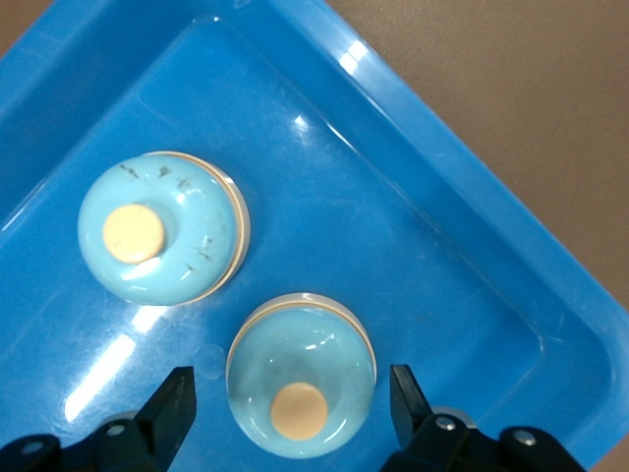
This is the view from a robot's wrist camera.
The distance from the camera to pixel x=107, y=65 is 15.4cm.
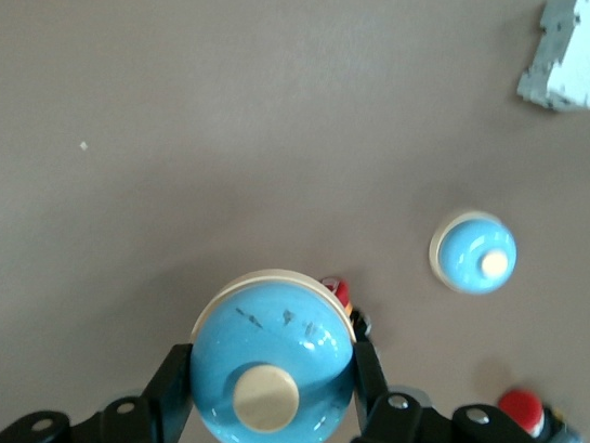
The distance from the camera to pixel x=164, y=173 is 30.6cm.
